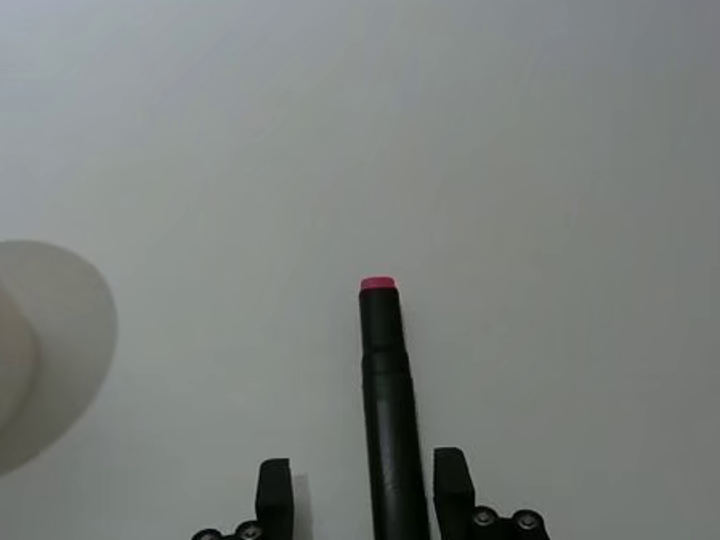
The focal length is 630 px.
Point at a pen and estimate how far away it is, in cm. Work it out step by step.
Position in the image: (387, 427)
Opposite edges: (368, 446), (419, 441)
Size in pixels = √((419 − 368)² + (446 − 441)²) = 51 px
Actual size ≈ 1.5 cm
Distance from the camera = focal length × actual size / size in pixels = 630 × 1.5 / 51 = 18.5 cm
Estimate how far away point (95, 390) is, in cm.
21.2
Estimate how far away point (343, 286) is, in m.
0.232
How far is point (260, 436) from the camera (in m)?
0.203
